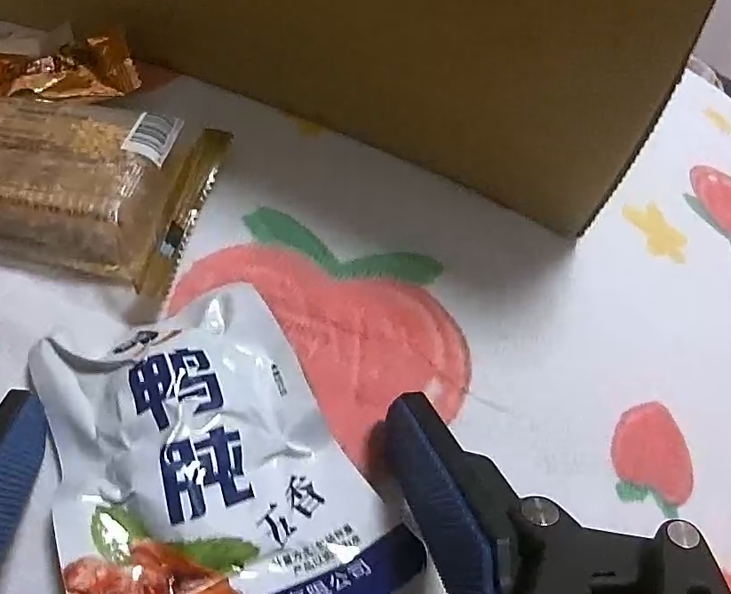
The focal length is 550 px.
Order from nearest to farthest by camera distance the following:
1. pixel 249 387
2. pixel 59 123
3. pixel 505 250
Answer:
pixel 249 387 < pixel 59 123 < pixel 505 250

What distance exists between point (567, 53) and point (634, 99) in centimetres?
2.3

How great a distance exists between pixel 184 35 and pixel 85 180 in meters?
0.08

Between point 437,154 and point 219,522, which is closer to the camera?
point 219,522

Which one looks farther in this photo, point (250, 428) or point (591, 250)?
point (591, 250)

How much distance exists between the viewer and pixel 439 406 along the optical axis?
13.5 cm

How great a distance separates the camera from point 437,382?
13.8 centimetres

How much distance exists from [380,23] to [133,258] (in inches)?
3.79

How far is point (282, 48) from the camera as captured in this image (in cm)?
16.3

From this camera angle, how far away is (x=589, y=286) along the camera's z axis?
170 mm

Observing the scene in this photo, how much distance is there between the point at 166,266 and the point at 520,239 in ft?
0.36

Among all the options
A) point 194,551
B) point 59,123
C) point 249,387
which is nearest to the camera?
point 194,551

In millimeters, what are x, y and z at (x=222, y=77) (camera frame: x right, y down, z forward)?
(-49, -80, 182)

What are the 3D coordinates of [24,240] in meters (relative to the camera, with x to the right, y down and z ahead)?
(-0.090, -0.014, 0.124)

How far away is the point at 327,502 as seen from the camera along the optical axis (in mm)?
104

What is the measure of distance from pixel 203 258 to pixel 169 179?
24mm

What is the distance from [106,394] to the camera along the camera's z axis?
101 mm

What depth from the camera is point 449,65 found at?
147 millimetres

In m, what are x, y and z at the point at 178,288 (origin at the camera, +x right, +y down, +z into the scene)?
(-0.048, -0.002, 0.136)

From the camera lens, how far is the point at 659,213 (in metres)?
0.20

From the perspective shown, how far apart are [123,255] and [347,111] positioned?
0.09 metres

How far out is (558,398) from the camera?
0.471 feet
